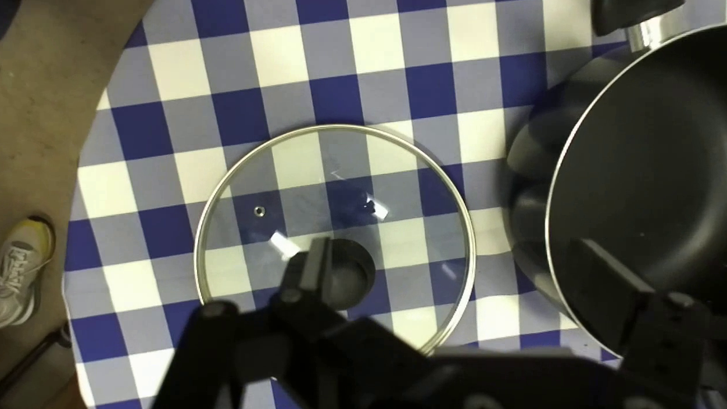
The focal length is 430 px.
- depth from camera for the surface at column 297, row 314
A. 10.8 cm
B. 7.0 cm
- A.
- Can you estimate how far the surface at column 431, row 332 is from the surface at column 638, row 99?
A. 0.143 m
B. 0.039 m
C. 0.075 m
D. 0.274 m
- D.
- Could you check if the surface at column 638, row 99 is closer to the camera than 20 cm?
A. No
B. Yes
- A.
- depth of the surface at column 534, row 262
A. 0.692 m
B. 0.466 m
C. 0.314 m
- C.
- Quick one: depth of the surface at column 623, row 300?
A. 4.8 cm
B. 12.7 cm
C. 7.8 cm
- B.
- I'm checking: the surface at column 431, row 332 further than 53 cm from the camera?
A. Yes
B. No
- B.
